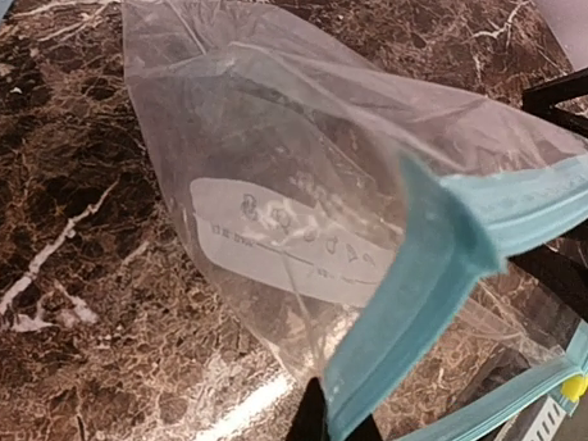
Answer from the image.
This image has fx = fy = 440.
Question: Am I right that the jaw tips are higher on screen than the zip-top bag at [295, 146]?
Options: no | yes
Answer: no

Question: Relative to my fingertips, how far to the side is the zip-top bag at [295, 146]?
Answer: left: 2.0cm

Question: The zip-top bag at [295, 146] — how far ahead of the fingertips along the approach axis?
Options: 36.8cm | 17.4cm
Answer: 17.4cm

